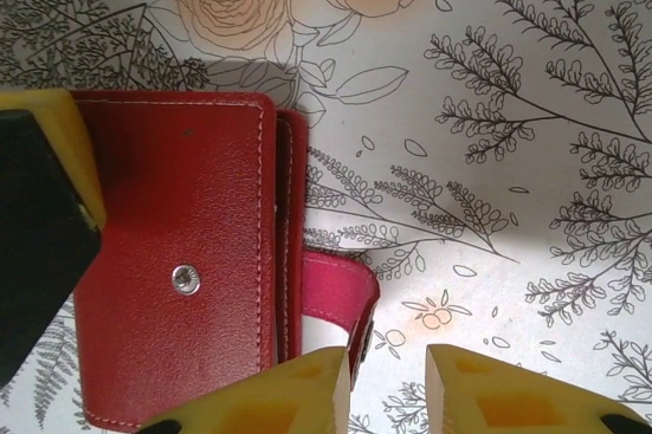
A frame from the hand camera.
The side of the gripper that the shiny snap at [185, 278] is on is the left.
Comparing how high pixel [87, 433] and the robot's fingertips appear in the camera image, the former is lower.
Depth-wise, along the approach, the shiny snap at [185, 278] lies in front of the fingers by 0.037 m.
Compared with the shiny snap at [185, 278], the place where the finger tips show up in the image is lower.
